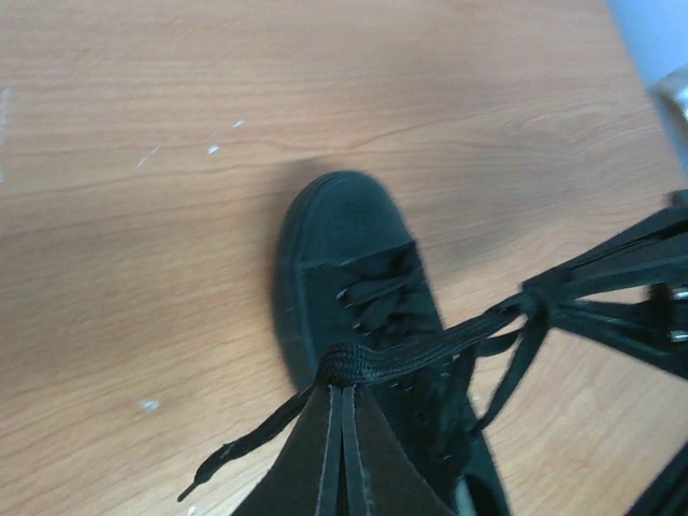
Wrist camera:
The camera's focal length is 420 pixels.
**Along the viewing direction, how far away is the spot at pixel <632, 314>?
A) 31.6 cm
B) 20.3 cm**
B)

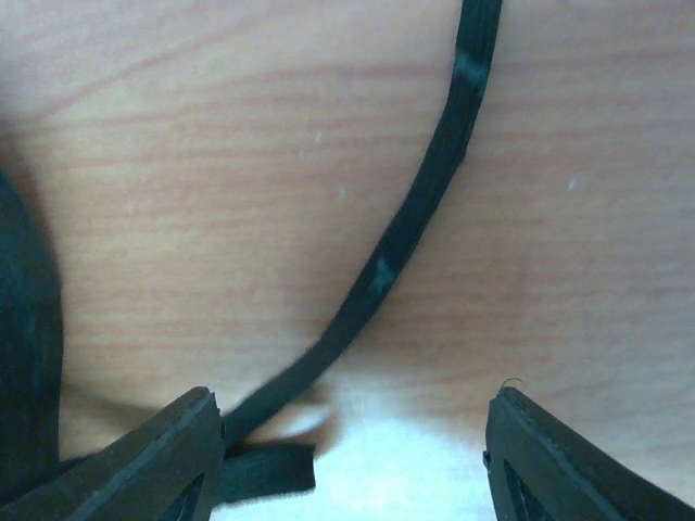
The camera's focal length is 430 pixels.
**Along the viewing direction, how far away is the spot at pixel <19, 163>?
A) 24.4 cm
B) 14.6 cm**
B)

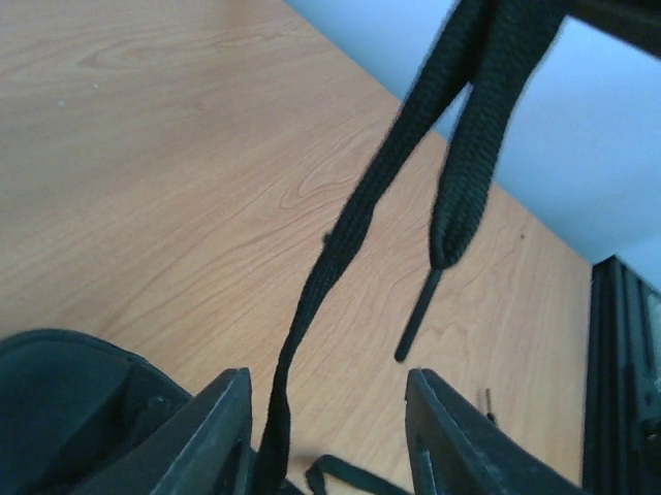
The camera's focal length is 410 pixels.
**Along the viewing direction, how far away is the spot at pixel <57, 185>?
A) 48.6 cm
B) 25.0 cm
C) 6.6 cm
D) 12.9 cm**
B)

